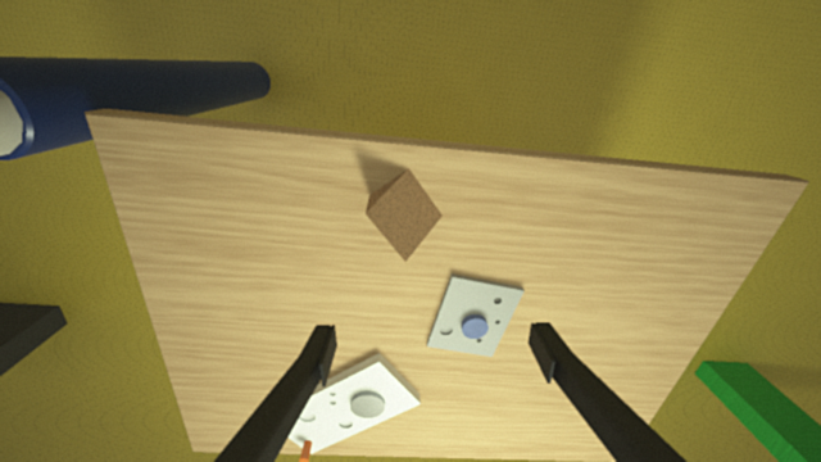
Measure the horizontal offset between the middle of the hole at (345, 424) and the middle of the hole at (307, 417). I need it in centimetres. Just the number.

6.0

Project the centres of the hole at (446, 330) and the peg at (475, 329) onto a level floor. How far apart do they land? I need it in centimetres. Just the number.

3.8

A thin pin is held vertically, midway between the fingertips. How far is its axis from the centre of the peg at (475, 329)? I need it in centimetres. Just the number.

21.3

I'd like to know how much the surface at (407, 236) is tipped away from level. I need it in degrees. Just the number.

43

